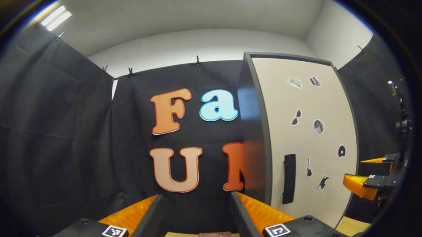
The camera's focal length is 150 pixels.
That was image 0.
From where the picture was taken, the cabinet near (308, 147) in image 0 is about 32 cm away.
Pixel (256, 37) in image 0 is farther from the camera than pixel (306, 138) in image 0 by 142 cm.
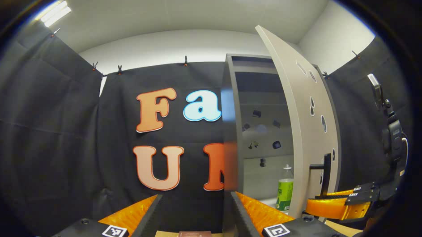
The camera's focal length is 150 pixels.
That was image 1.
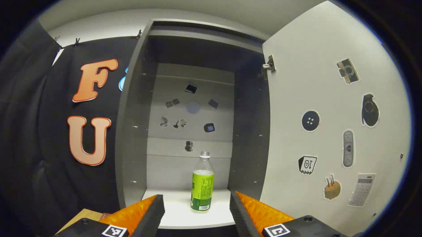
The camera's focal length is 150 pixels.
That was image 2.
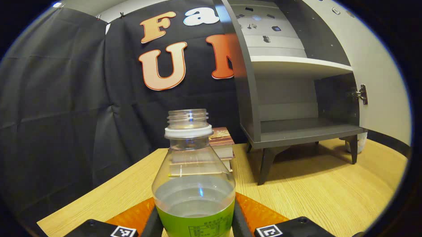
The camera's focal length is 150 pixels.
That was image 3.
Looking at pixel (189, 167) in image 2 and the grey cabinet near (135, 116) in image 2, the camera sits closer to the grey cabinet near (135, 116) in image 2.
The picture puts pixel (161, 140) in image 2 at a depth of 52 cm.
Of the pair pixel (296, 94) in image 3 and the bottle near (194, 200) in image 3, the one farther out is pixel (296, 94) in image 3.
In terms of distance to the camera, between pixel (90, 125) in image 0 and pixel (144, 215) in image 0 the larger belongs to pixel (90, 125) in image 0.
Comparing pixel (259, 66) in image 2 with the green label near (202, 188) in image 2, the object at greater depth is pixel (259, 66) in image 2.
